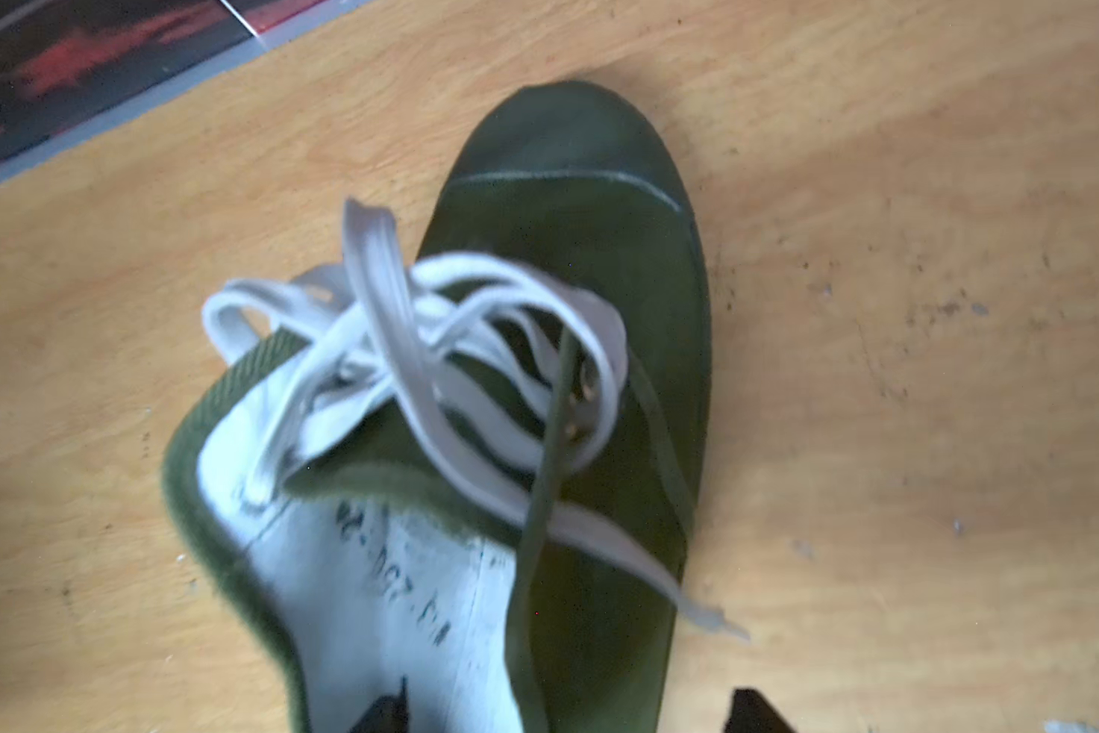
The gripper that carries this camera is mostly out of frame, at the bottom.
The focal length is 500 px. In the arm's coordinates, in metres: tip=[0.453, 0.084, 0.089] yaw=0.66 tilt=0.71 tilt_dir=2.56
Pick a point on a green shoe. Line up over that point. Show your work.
Green shoe: at (565, 300)
Where the gripper would land: (614, 646)
Offset right in the picture ≈ 0.005 m, ignoring height (the point only appears left of the landing spot because of the viewpoint)
Offset up in the picture ≈ 0.075 m
Picture right, in the arm's axes = (cos(yaw), sin(yaw)) = (cos(0.66), sin(0.66)) = (0.790, 0.613)
Picture up, in the arm's axes = (-sin(yaw), cos(yaw)) = (-0.613, 0.790)
Move = offset right * picture right + offset up * picture up = 0.005 * (0.790, 0.613) + 0.075 * (-0.613, 0.790) = (-0.042, 0.062) m
Target = tip + move = (0.453, 0.084) + (-0.042, 0.062) = (0.411, 0.146) m
Distance to move = sqrt((-0.042)^2 + 0.062^2) = 0.075 m
Lined up already (within 0.02 m)? 0.075 >= 0.02, so no
